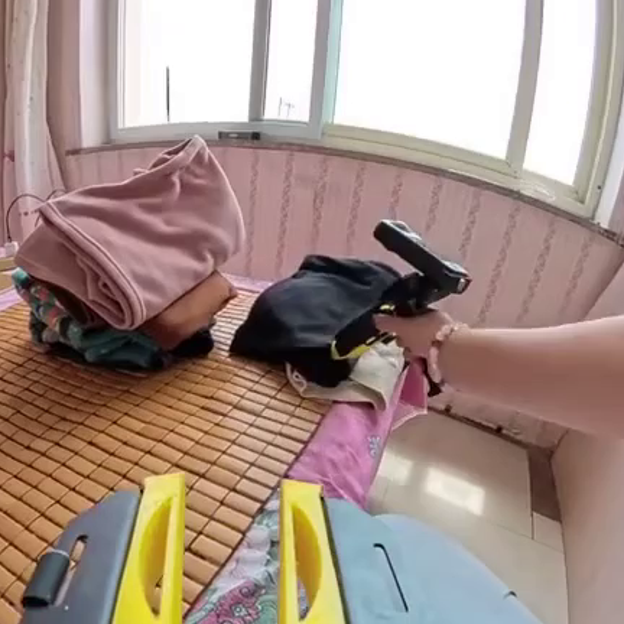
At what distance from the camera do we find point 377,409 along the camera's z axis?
0.645 m

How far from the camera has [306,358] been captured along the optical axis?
0.641 m

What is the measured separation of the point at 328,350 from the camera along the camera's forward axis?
638mm

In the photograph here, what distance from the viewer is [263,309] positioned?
710 millimetres
